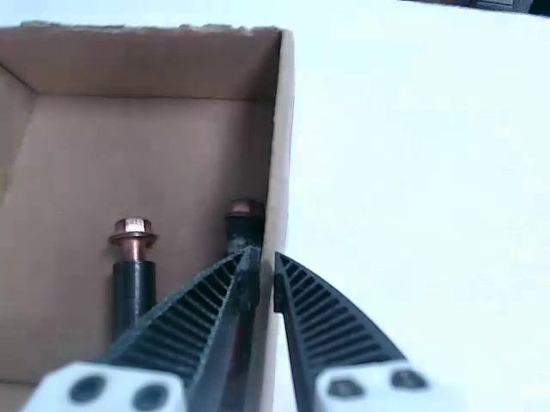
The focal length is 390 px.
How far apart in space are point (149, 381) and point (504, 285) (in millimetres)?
194

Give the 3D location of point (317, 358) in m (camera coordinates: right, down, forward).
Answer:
(0.008, 0.034, 0.087)

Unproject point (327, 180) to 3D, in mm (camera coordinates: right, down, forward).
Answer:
(27, -15, 230)

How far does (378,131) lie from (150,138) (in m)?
0.141

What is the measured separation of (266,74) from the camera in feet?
0.745

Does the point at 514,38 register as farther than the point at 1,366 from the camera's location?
Yes

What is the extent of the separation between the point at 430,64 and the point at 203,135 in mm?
152

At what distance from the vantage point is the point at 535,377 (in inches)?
7.47

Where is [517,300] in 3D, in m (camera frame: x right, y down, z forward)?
(0.123, 0.049, 0.202)

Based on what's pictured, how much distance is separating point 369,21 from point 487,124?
105 millimetres

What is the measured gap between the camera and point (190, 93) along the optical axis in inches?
9.63

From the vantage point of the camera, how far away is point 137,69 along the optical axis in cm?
22.9

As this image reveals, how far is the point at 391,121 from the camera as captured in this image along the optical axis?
0.789ft

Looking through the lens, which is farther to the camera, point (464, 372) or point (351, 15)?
point (351, 15)

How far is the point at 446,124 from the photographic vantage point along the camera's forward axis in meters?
0.238

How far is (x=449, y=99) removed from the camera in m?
0.242

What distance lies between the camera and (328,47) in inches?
10.30

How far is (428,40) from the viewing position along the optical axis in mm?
257

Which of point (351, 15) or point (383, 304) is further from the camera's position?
point (351, 15)

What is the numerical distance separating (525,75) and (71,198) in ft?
0.944

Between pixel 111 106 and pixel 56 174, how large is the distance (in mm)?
54
